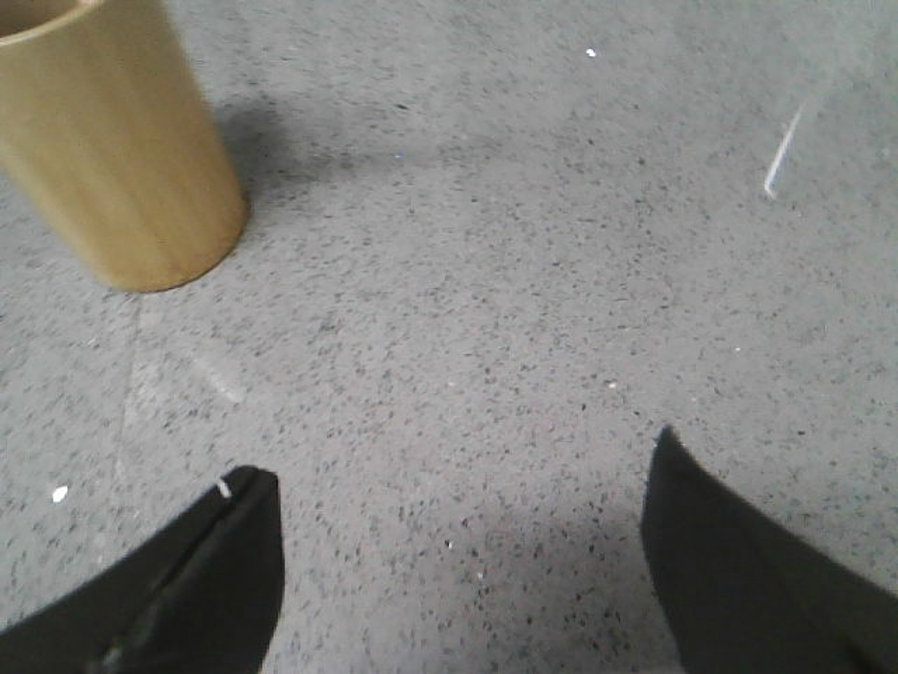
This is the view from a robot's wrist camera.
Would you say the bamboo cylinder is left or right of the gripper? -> Confirmed: left.
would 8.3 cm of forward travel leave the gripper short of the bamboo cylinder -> yes
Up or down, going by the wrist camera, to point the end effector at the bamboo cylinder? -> Up, as the camera sees it.
